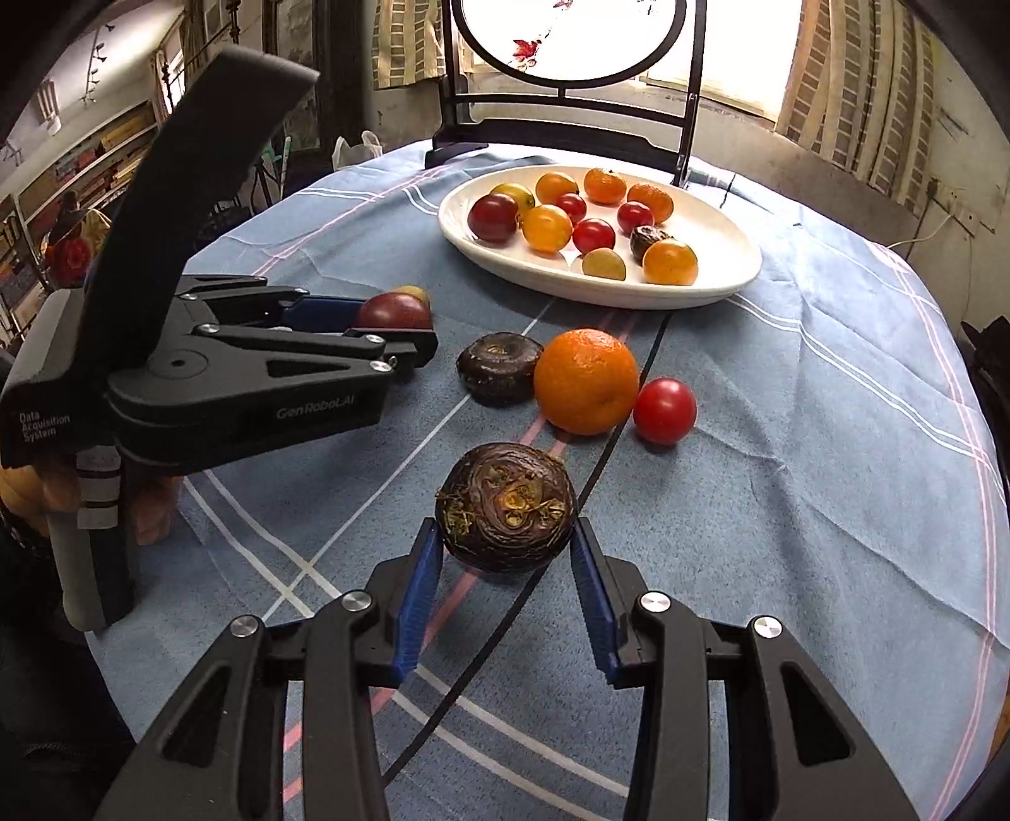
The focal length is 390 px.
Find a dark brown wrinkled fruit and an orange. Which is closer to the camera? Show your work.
Dark brown wrinkled fruit: at (506, 500), depth ≈ 11.1 cm
Orange: at (587, 372), depth ≈ 14.9 cm
Depths: 11.1 < 14.9
Answer: dark brown wrinkled fruit
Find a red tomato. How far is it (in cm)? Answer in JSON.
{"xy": [664, 406], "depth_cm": 15.4}
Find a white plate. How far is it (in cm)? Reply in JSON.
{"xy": [727, 257], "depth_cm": 25.5}
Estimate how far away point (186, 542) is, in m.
0.13
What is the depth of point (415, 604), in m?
0.08
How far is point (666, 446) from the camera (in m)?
0.17
